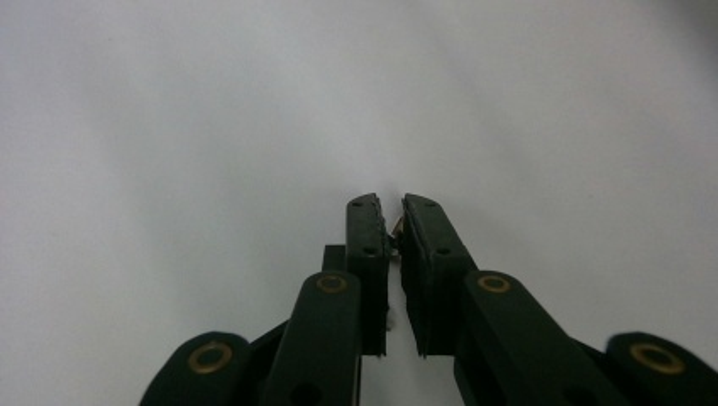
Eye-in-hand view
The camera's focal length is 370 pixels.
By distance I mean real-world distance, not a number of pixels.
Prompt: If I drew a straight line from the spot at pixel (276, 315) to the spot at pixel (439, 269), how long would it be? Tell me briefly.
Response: Roughly 2.4 inches.

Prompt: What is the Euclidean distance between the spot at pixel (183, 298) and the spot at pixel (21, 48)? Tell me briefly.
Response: Roughly 4.1 inches in a straight line.

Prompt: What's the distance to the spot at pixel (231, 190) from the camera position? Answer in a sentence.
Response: The depth is 4.6 inches.

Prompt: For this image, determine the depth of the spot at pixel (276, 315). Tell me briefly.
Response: Depth: 4.4 inches.

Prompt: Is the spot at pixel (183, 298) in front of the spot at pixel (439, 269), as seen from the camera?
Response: No.

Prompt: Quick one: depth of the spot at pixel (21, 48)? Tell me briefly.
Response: Roughly 5.0 inches from the viewpoint.

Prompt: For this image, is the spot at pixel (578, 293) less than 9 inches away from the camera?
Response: Yes.

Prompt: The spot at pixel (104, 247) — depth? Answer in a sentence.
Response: The spot at pixel (104, 247) sits about 4.6 inches away.

